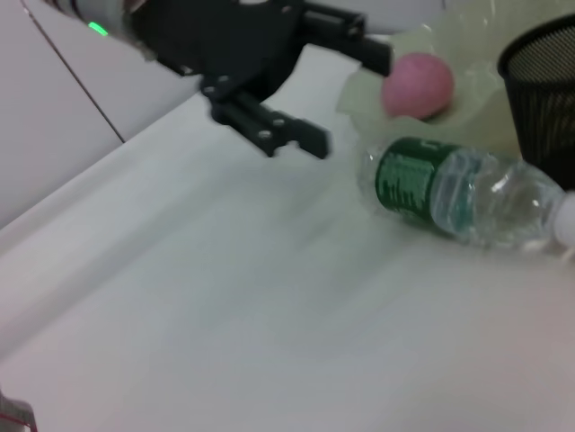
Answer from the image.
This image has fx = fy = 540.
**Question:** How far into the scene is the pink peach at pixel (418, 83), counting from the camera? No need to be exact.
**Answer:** From the viewpoint of this photo, the pink peach at pixel (418, 83) is 0.47 meters away.

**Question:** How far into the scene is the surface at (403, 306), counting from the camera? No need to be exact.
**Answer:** From the viewpoint of this photo, the surface at (403, 306) is 0.36 meters away.

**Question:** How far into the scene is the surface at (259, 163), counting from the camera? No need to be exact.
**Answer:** From the viewpoint of this photo, the surface at (259, 163) is 0.61 meters away.

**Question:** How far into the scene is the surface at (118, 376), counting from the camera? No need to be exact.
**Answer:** From the viewpoint of this photo, the surface at (118, 376) is 0.43 meters away.

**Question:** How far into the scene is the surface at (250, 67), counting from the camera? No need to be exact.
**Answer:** From the viewpoint of this photo, the surface at (250, 67) is 0.31 meters away.

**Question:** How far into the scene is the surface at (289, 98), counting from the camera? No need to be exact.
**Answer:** From the viewpoint of this photo, the surface at (289, 98) is 0.72 meters away.

